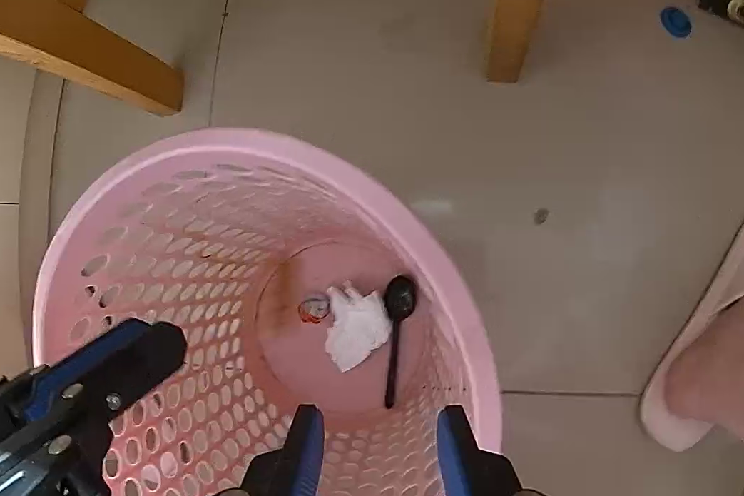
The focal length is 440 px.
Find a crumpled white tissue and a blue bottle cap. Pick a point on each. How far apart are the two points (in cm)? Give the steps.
Crumpled white tissue: pixel (357, 335), depth ≈ 36.7 cm
Blue bottle cap: pixel (675, 21), depth ≈ 28.6 cm
Offset across the image ≈ 43.0 cm
Depth offset = 36.7 − 28.6 = 8.1 cm
Total distance = √(offset across the image² + depth offset²) = √(43.0² + 8.1²) = 43.8 cm
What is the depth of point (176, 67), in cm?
38.1
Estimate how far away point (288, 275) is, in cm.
37.6
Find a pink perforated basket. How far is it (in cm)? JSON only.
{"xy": [210, 143], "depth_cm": 15.5}
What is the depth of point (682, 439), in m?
0.32
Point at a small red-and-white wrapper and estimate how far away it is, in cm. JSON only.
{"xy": [314, 310], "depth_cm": 37.1}
